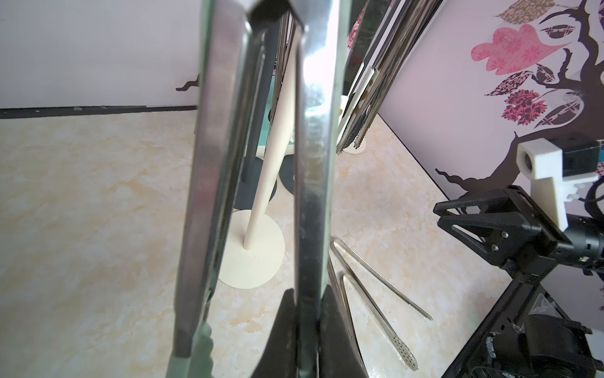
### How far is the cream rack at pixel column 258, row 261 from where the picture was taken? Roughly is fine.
Depth: 0.38 m.

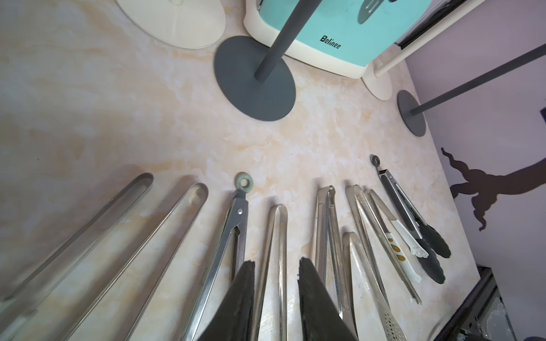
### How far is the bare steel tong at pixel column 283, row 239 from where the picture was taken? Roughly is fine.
Depth: 0.25 m.

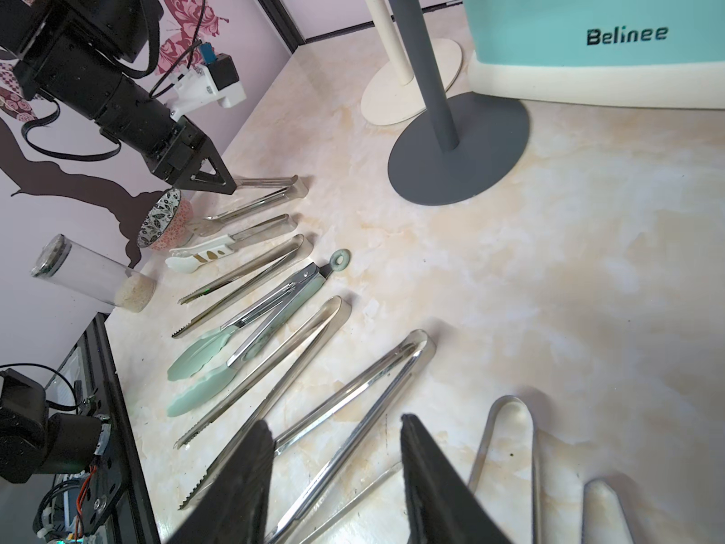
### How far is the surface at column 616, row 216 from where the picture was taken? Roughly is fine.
Depth: 0.23 m.

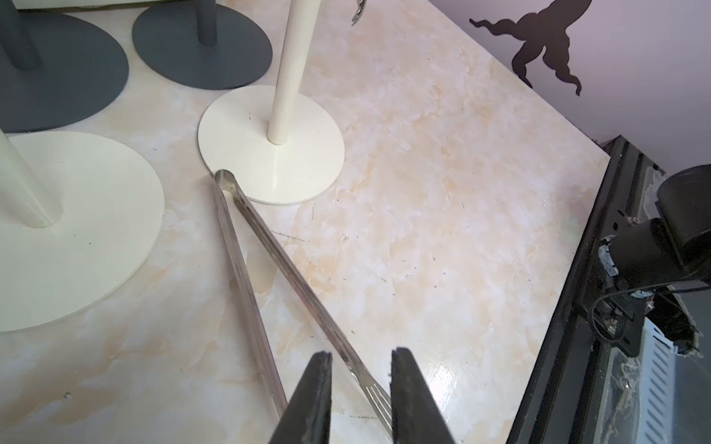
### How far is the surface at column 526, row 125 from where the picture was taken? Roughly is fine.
Depth: 0.48 m.

